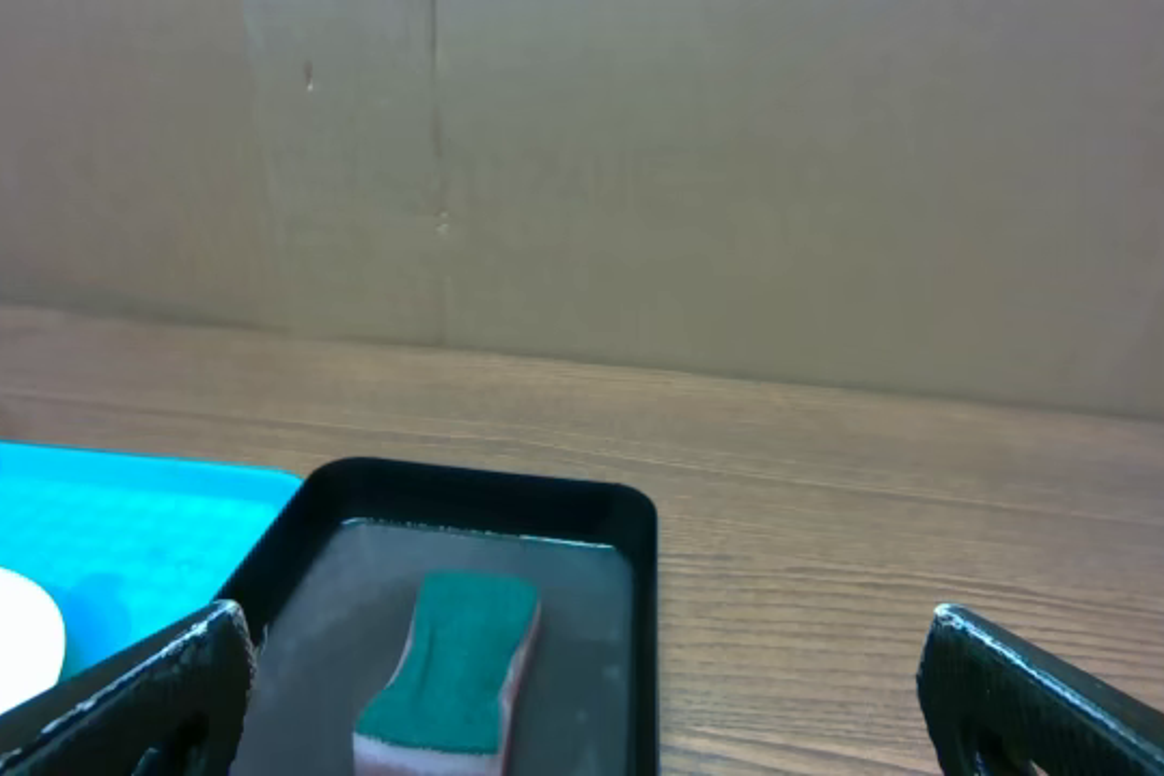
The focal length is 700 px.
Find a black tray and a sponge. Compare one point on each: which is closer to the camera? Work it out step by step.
Black tray: at (380, 496), depth ~ 39.4 cm
Sponge: at (432, 729), depth ~ 25.1 cm
Compare the depths: 25.1 < 39.4
Answer: sponge
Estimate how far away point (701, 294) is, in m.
0.59
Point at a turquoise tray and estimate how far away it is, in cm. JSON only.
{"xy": [126, 529], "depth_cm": 38.1}
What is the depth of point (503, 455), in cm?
48.0
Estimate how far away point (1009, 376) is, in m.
0.60
